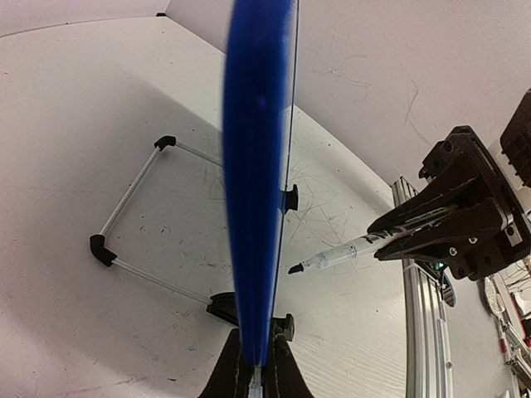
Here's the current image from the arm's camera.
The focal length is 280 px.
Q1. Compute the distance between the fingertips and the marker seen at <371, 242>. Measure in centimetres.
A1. 7.5 centimeters

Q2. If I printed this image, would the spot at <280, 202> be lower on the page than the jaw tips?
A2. no

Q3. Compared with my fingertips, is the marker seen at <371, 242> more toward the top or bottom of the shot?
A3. top

